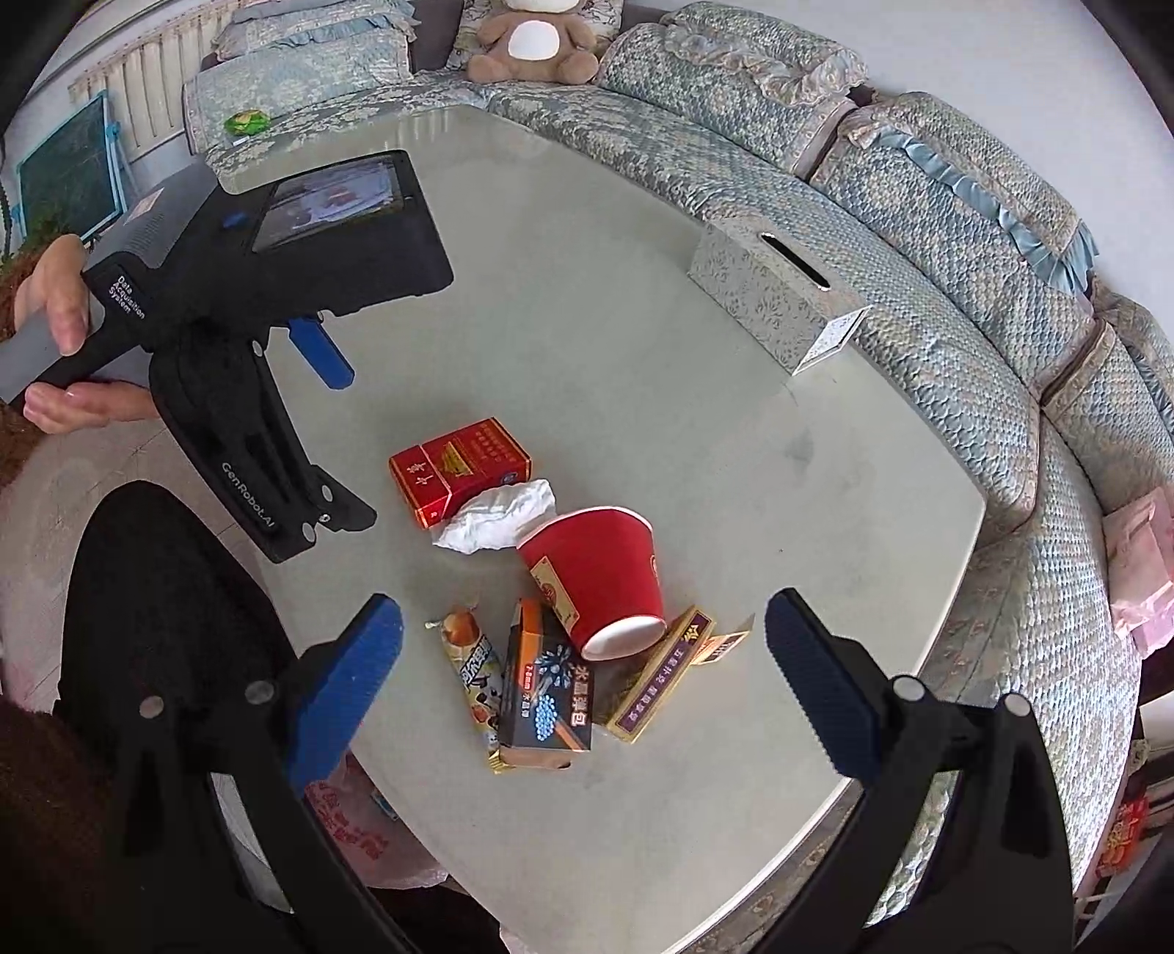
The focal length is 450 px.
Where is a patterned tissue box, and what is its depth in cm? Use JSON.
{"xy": [777, 293], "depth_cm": 41.4}
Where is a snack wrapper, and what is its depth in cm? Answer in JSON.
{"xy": [473, 668], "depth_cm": 24.6}
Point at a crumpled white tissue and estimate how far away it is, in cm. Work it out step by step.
Location: (499, 525)
Opposite edges: (488, 490), (499, 550)
Span in the image = sqrt((499 - 488)^2 + (550 - 490)^2) = 61 px
True span ≈ 4.0 cm
Distance from the camera = focal length * true span / span in the image = 450 * 4.0 / 61 = 29.5 cm
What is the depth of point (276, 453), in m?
0.124
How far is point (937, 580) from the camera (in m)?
0.350
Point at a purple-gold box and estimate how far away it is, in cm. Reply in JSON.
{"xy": [660, 682], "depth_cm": 22.4}
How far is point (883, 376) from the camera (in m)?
0.491
